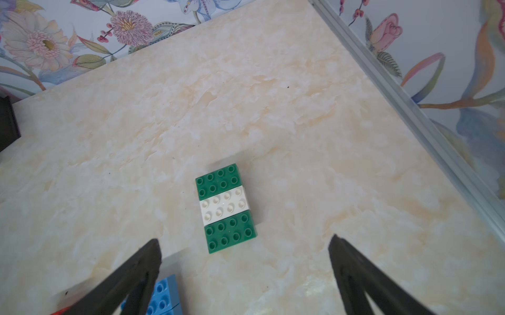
- Say how far the tool tip is from the blue lego block at (x=163, y=301). Answer in centimetres. Number only.
= 19.4
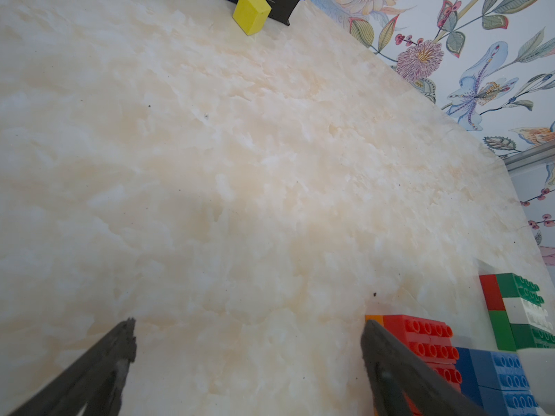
- Say how far the tool tip is from the blue lego brick at (x=503, y=403). Answer in centimetres. Number only.
= 29.8
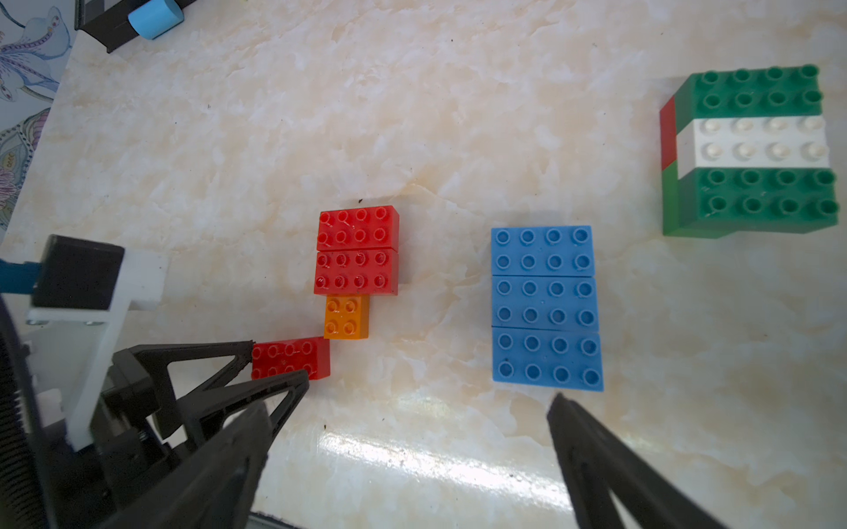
- Say how far the tool tip is from the blue lego block at (x=551, y=250). Answer in centimetres. Number only.
= 14.9
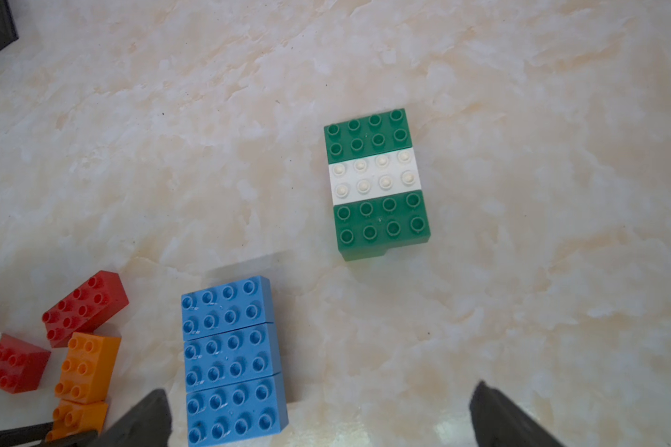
- Say how far the tool tip is from the orange brick at (x=88, y=364). Answer in centimetres. Number only.
= 26.0
